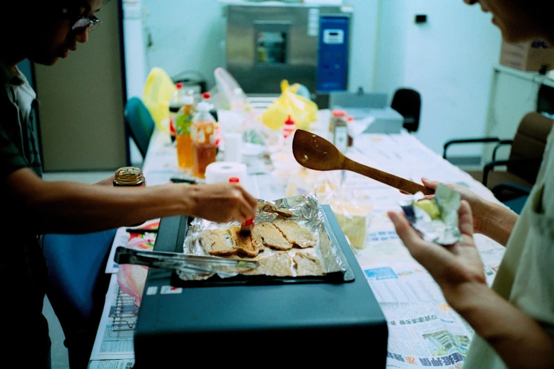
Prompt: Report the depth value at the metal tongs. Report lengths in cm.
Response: That's 127 cm.

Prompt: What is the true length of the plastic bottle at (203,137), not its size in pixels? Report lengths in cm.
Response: About 25 cm, I think.

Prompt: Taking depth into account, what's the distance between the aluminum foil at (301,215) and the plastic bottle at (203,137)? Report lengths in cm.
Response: ~80 cm

